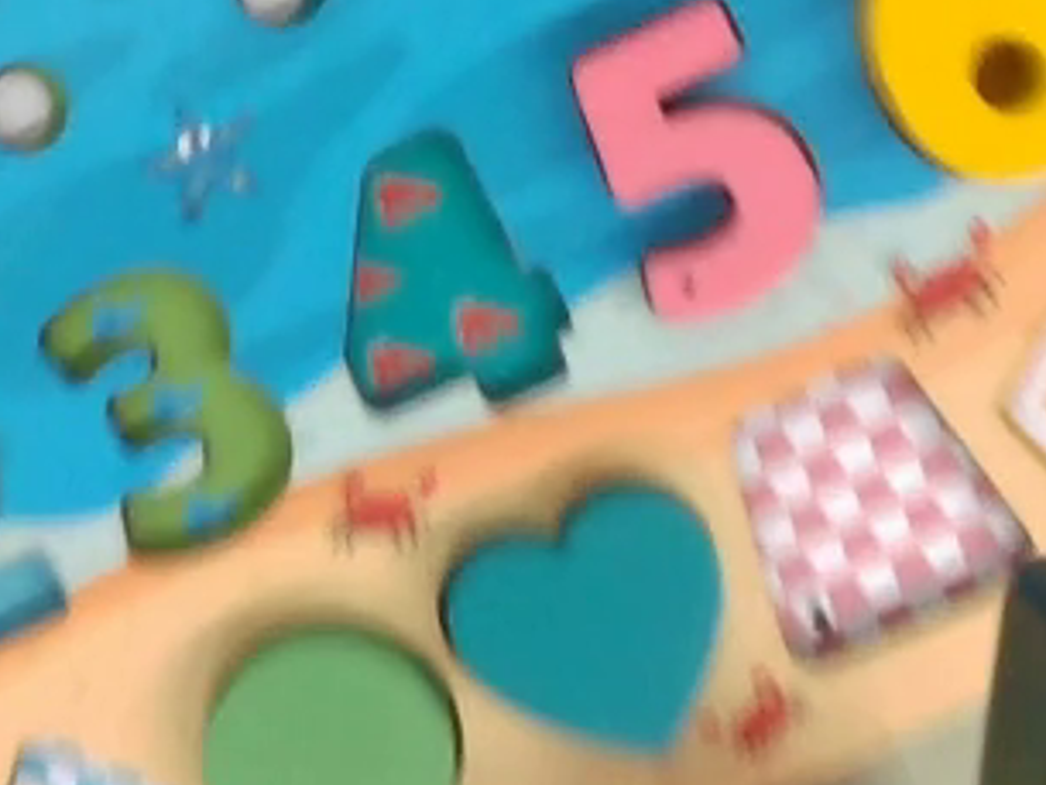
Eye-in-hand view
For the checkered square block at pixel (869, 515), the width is 2.9 centimetres.
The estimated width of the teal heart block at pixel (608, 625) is 3.2 centimetres.
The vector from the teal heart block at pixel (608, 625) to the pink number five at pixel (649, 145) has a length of 6.2 centimetres.
